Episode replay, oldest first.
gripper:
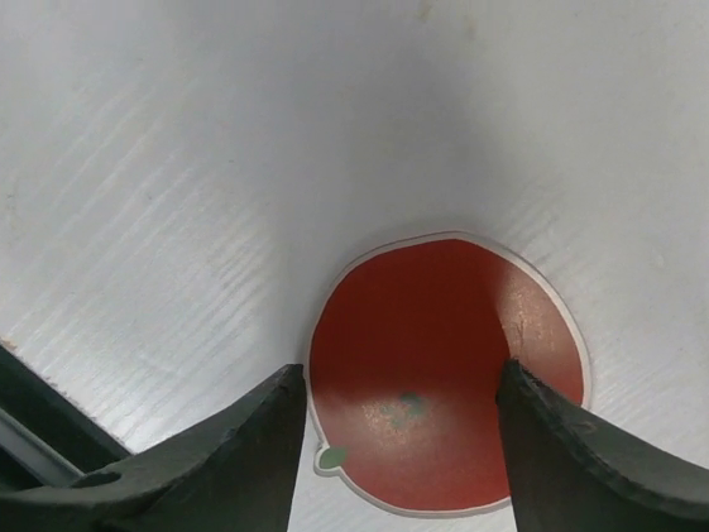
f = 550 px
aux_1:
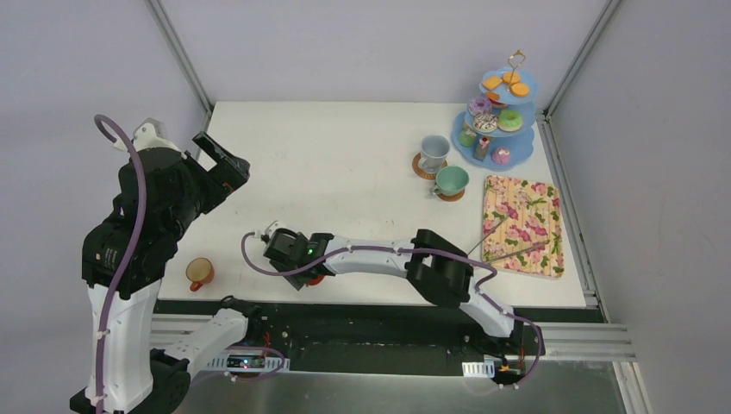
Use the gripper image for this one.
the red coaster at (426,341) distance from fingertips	12 mm
